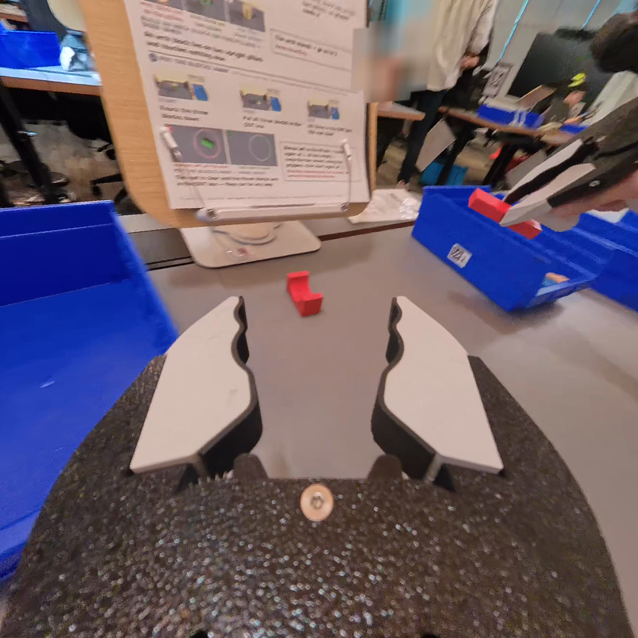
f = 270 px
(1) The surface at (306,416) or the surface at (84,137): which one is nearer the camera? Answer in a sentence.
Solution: The surface at (306,416) is nearer the lens.
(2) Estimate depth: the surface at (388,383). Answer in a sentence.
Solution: The surface at (388,383) sits about 0.08 m away.
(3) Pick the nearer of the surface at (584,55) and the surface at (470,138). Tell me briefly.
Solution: Closer: the surface at (470,138)
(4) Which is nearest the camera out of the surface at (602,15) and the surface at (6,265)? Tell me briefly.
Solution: The surface at (6,265), it seems.
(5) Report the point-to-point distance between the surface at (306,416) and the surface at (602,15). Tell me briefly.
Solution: About 7.63 m.
